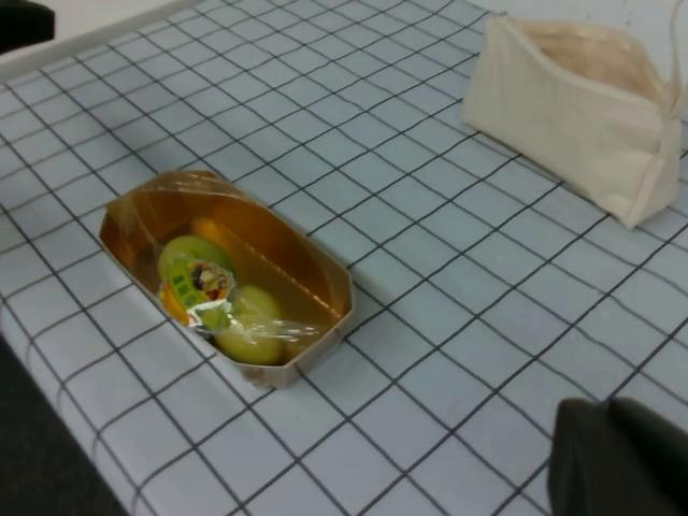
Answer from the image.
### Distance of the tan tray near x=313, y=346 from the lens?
around 0.411 m

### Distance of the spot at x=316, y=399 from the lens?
around 0.419 m

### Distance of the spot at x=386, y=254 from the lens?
around 0.510 m

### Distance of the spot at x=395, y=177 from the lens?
around 0.580 m

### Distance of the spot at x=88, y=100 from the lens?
around 0.681 m

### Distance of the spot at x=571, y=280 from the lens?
around 0.488 m

